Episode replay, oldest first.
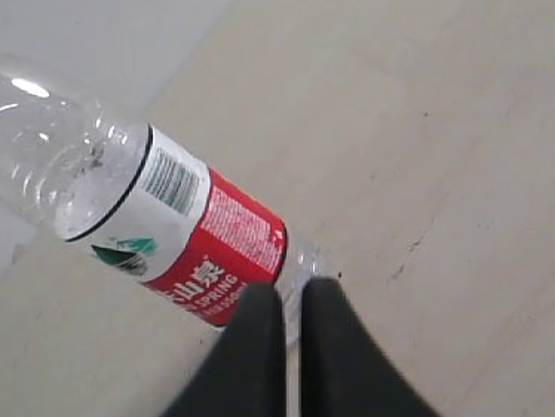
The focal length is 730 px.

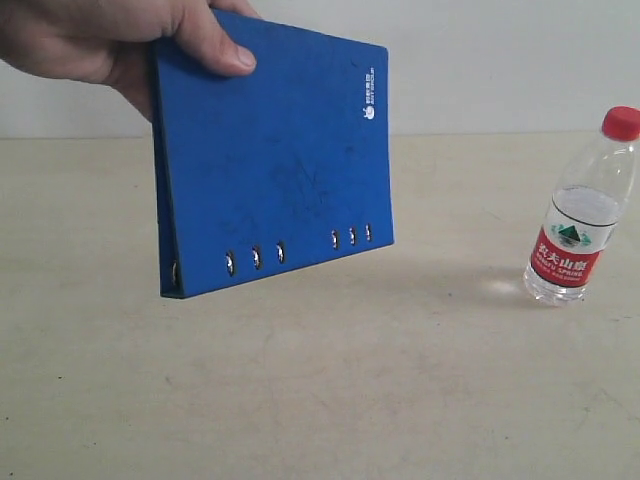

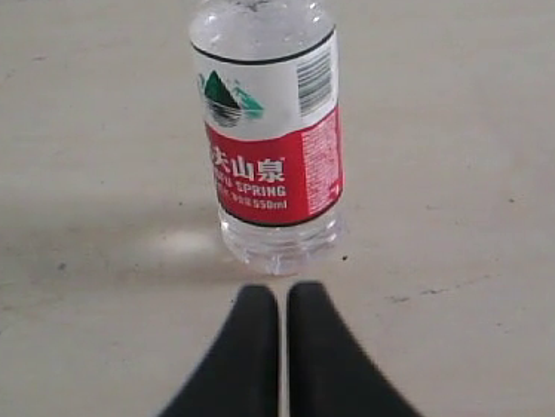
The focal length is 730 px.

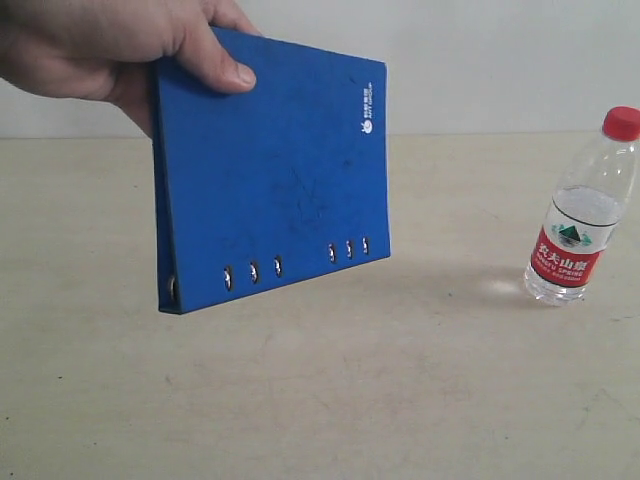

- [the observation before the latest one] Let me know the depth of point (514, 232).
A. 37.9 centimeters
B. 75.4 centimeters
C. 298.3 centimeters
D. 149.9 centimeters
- A.
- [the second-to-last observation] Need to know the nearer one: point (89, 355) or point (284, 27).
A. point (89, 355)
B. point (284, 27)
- B.
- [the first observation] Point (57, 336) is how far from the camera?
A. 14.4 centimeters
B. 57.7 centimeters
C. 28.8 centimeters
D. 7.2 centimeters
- B.
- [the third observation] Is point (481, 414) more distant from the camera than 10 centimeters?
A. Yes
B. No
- A.
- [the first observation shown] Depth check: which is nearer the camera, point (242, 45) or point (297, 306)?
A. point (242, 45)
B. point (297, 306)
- B.
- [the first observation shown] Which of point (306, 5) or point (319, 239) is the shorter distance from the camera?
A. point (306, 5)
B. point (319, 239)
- B.
